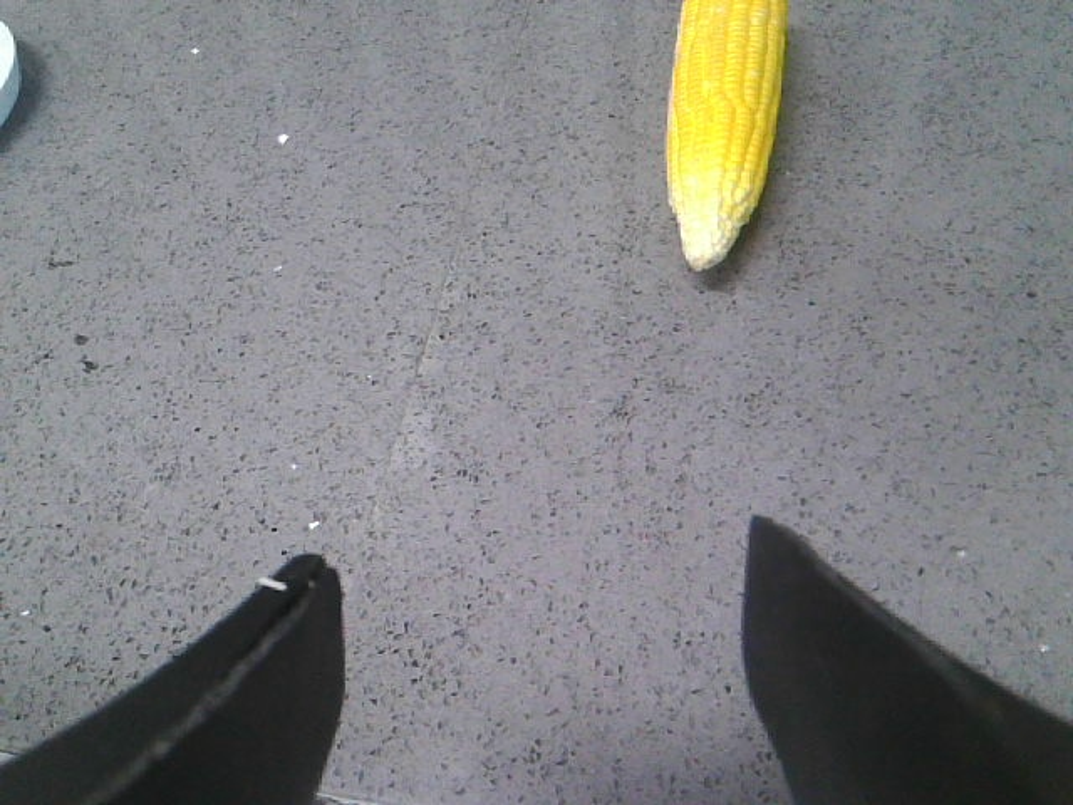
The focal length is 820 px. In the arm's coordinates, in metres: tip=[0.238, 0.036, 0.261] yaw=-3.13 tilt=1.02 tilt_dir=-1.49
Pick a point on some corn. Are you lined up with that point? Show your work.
Corn: at (731, 41)
Going straight down, the gripper lands: below the image
Gap right in the image ≈ 0.075 m
Gap up in the image ≈ 0.299 m
Image right, in the arm's axes = (cos(yaw), sin(yaw)) = (cos(-3.13), sin(-3.13)) = (-1.000, -0.012)
Image up, in the arm's axes = (-sin(yaw), cos(yaw)) = (0.012, -1.000)
Move = gap right * image right + gap up * image up = 0.075 * (-1.000, -0.012) + 0.299 * (0.012, -1.000) = (-0.071, -0.300) m
Goal = tip + move = (0.238, 0.036) + (-0.071, -0.300) = (0.167, -0.264) m
Distance to move = sqrt((-0.071)^2 + (-0.300)^2) = 0.308 m
Lined up (within 0.02 m)? 0.308 >= 0.02, so no
